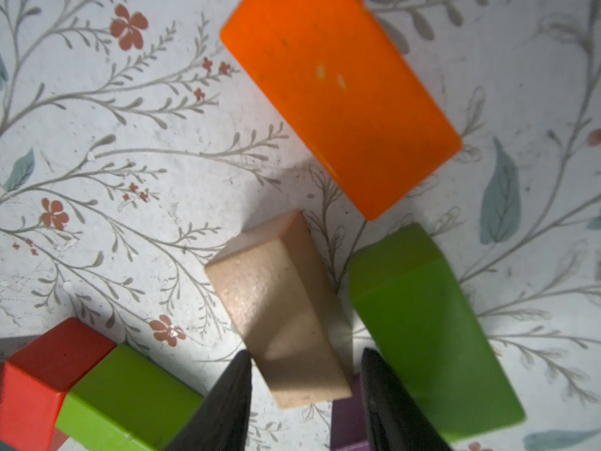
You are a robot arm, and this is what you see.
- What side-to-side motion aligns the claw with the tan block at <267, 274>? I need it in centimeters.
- 1.4 centimeters to the left.
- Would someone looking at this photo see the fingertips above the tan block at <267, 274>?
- No.
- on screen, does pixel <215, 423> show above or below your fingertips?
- Below.
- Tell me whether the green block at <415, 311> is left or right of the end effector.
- Right.
